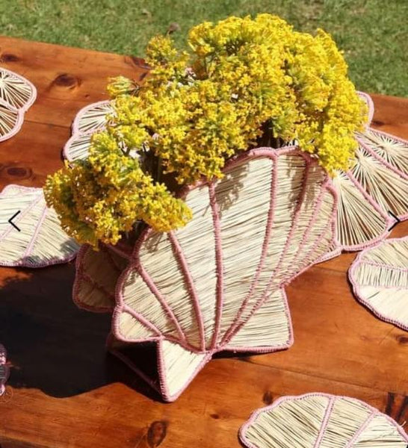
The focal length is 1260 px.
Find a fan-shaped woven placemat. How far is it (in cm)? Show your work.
Pixel: (86, 129)
Edges: (67, 160), (104, 101)
Size in pixels = √((104 - 67)² + (160 - 101)²) = 70 px
Actual size ≈ 13.1 cm
Depth = focal length × actual size / size in pixels = 1260 × 13.1 / 70 = 235.8 cm
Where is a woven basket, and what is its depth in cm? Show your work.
Pixel: (217, 265)
Edges: (112, 350), (327, 178)
Size in pixels = √((327 - 112)² + (350 - 178)²) = 275 px
Actual size ≈ 40.6 cm
Depth = focal length × actual size / size in pixels = 1260 × 40.6 / 275 = 186.0 cm
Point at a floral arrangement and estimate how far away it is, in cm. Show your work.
Pixel: (206, 122)
Edges: (49, 204), (341, 54)
Size in pixels = √((341 - 49)² + (204 - 54)²) = 328 px
Actual size ≈ 44.3 cm
Depth = focal length × actual size / size in pixels = 1260 × 44.3 / 328 = 170.2 cm
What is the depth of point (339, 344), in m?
2.024
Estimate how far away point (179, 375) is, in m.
1.937
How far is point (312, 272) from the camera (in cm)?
213.1
